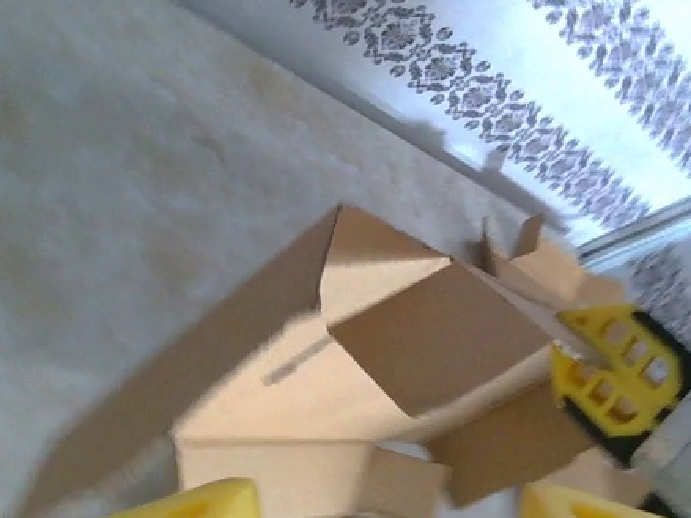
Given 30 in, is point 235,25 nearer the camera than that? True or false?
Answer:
True
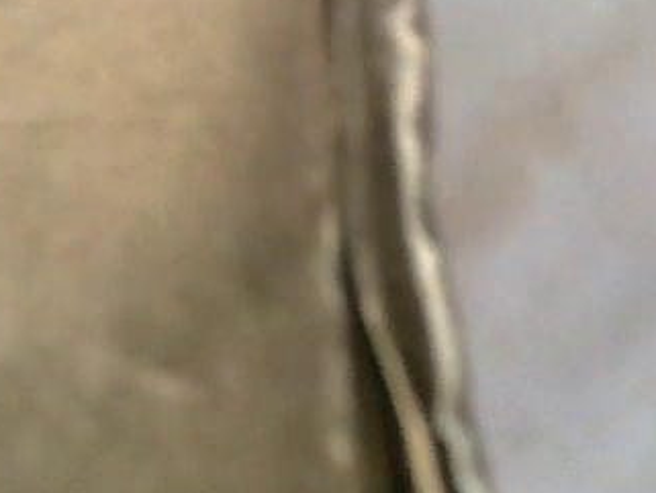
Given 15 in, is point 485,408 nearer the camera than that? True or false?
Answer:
True
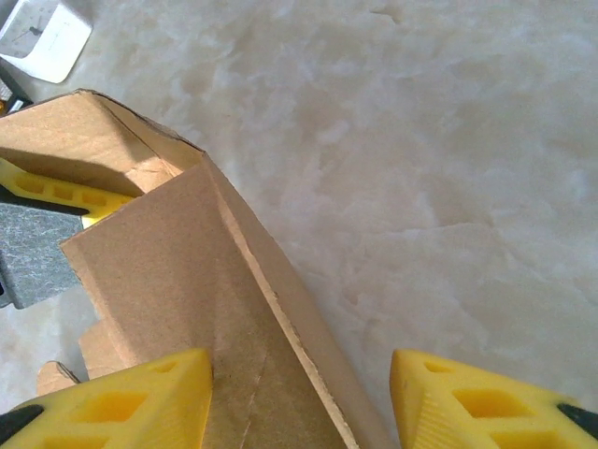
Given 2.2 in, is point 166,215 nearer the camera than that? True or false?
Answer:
False
